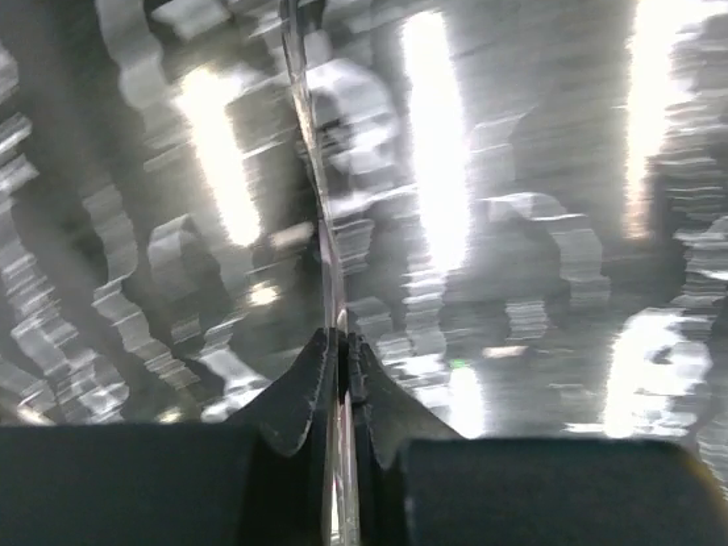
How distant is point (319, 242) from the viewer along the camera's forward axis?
0.168m

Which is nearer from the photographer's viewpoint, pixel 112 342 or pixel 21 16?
pixel 21 16

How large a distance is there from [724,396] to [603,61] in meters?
0.152

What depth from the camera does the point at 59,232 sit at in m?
0.160

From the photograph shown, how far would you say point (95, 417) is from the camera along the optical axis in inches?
7.76

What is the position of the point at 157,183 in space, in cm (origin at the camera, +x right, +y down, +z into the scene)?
(-6.3, -2.7, 15.5)

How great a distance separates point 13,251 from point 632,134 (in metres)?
0.199

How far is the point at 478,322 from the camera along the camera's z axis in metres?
0.187

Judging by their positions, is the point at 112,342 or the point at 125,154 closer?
the point at 125,154

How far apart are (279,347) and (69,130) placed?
0.097m

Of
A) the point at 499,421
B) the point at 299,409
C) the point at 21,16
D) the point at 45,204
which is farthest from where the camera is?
the point at 499,421

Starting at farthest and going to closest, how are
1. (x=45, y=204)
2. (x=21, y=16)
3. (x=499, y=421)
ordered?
1. (x=499, y=421)
2. (x=45, y=204)
3. (x=21, y=16)

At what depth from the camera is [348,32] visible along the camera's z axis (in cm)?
13.9

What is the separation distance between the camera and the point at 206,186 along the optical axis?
156 millimetres

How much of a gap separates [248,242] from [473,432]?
0.358 feet

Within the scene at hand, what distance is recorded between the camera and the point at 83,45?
13.6 centimetres

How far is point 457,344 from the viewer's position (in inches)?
7.53

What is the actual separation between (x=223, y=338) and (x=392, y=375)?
95 mm

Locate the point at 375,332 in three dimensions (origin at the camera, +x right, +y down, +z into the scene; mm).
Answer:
(4, 21, 186)

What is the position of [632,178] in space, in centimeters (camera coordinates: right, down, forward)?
(8.5, -3.0, 16.4)

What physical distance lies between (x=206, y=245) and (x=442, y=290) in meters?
0.081

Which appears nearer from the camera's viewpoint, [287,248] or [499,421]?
[287,248]

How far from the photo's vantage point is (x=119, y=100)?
14.3 centimetres
